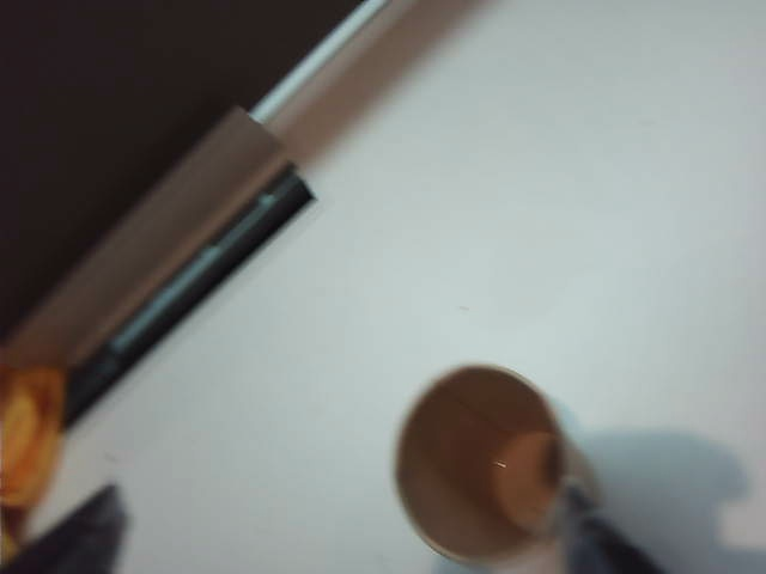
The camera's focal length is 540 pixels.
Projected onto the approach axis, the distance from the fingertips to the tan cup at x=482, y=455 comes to 14.2 centimeters.
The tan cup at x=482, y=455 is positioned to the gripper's right.
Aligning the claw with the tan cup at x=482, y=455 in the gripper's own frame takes 5.5 centimeters to the right and 13.4 centimeters down.
